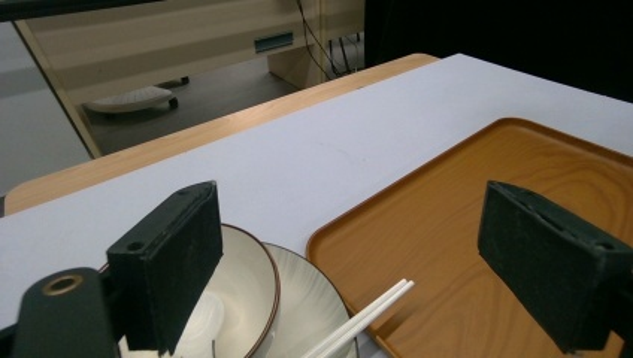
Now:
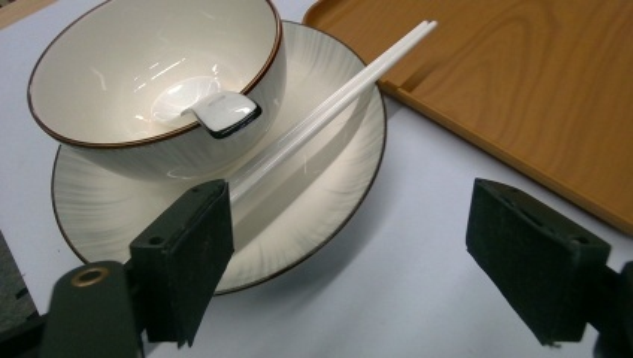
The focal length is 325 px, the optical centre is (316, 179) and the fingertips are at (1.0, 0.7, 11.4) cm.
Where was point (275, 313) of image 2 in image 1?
out of view
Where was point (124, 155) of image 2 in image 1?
out of view
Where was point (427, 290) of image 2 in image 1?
out of view
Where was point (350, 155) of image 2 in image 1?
out of view
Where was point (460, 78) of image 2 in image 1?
[434, 328]
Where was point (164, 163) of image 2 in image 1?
out of view
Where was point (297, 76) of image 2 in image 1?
[291, 303]
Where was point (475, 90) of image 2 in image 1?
[447, 344]
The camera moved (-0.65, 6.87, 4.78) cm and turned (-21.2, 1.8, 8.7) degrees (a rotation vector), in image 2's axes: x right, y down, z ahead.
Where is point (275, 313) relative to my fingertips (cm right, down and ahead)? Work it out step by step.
Same point in image 1: out of view, so can't triangulate
Depth ≈ 15.4 cm
Right of the camera = (x - centre x) × depth / focal length = (275 - 316) × 15.4 / 325 = -1.9 cm
Down from the camera = (y - centre y) × depth / focal length = (313 - 179) × 15.4 / 325 = 6.3 cm
From the fingertips = (right, down, depth) - fingertips = (-1.9, 6.3, 15.4) - (1.0, 0.7, 11.4) = (-2.9, 5.6, 4.0) cm
If I closed now, would that point be between the fingertips? no
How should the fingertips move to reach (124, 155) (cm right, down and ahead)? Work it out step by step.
Same point in image 1: out of view, so can't triangulate
Depth ≈ 12.3 cm
Right of the camera = (x - centre x) × depth / focal length = (124 - 316) × 12.3 / 325 = -7.3 cm
Down from the camera = (y - centre y) × depth / focal length = (155 - 179) × 12.3 / 325 = -0.9 cm
From the fingertips = (right, down, depth) - fingertips = (-7.3, -0.9, 12.3) - (1.0, 0.7, 11.4) = (-8.3, -1.6, 0.9) cm
If I closed now, would that point be between the fingertips? no
